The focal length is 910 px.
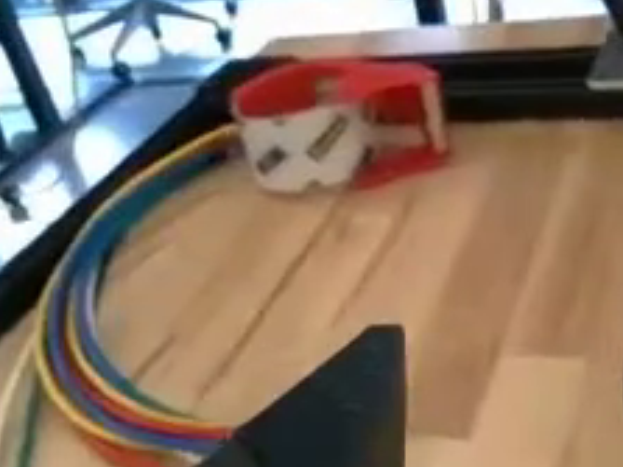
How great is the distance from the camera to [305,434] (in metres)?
0.075

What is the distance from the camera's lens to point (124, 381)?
43.5cm

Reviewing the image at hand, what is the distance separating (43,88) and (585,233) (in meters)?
2.866

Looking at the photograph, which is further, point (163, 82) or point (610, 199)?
point (163, 82)

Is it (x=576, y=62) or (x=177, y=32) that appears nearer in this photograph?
(x=576, y=62)

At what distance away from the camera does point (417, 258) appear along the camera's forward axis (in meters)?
0.474

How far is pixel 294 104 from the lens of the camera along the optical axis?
591 mm

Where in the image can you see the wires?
(85,336)

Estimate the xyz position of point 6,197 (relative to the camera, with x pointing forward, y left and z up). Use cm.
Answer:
(280.7, 89.6, 11.0)

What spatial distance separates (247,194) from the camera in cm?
58.5

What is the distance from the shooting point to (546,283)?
42.7cm

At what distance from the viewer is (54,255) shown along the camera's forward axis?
55.2 cm

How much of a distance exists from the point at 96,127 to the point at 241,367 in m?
2.819

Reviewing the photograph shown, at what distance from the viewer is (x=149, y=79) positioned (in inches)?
134.30

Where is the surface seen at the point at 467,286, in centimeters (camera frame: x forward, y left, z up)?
(44.1, -7.8, -2.6)

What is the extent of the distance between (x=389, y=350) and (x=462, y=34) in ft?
2.164

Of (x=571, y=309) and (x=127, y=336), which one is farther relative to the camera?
(x=127, y=336)

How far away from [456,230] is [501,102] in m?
0.134
